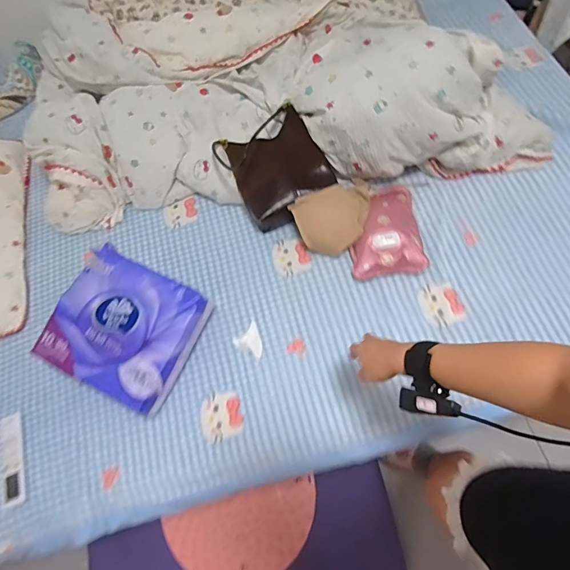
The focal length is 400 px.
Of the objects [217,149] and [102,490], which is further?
[217,149]

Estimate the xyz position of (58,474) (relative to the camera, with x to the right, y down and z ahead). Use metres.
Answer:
(-0.466, 0.391, 0.818)

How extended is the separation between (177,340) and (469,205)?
76.4cm

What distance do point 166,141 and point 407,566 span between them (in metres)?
1.306

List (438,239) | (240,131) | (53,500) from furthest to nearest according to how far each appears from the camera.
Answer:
(240,131) > (438,239) > (53,500)

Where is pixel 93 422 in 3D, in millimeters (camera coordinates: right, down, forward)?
(-418, 302, 870)

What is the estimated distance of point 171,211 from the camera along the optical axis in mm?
1087

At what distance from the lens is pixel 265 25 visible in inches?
42.79

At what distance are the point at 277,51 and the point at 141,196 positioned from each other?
56.8 cm

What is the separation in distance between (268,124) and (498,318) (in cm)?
72.3

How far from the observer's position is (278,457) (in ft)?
2.663

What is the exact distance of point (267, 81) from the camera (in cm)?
104.2

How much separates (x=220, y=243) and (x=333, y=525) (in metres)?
0.853

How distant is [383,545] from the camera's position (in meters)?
1.095

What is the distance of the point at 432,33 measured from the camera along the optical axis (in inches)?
33.10

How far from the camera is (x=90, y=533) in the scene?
78.4 cm

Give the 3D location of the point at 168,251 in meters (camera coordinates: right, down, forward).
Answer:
(-0.305, -0.087, 1.039)

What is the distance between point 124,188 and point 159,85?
0.972 ft

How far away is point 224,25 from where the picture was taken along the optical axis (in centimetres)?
109.2

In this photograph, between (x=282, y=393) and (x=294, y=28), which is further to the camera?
(x=294, y=28)

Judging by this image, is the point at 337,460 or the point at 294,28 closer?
the point at 337,460

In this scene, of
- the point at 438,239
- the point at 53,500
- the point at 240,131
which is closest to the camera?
the point at 53,500

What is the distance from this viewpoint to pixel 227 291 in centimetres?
96.7
